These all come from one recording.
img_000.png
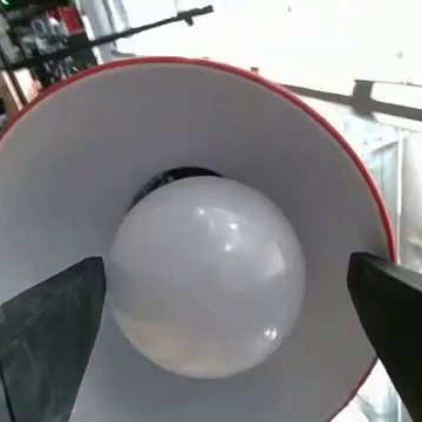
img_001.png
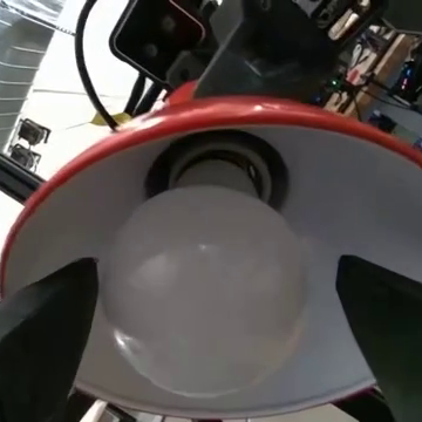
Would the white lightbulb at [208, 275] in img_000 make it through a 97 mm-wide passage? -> Yes
